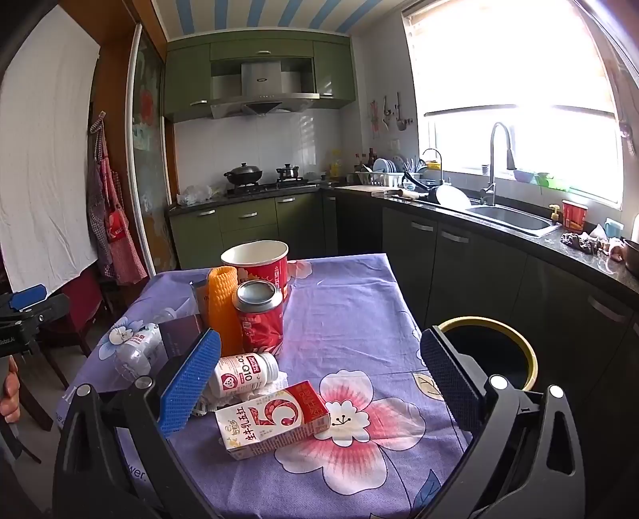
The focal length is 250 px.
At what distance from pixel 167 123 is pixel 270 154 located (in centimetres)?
107.5

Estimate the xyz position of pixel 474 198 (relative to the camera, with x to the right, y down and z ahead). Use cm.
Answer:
(83.7, -34.9, 109.4)

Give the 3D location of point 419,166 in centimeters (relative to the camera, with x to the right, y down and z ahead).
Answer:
(70.0, -66.7, 150.8)

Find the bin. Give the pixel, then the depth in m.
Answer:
[515,343], 0.364 m

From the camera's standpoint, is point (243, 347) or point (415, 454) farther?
point (243, 347)

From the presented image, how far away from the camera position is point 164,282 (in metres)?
0.56

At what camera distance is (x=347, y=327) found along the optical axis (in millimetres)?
403

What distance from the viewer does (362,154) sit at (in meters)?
2.08

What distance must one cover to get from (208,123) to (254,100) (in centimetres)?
59.2

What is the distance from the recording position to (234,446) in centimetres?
17.7

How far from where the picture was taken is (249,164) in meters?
2.17

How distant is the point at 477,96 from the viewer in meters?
0.99

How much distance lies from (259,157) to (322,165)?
643 mm

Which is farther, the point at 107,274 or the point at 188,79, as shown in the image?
the point at 188,79

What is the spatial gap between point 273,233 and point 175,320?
1.75 meters

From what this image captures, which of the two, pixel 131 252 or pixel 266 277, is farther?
pixel 131 252

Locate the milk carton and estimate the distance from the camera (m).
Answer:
(271, 418), 0.212 m

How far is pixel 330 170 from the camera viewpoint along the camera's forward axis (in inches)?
93.78

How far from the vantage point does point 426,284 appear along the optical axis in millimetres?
1014
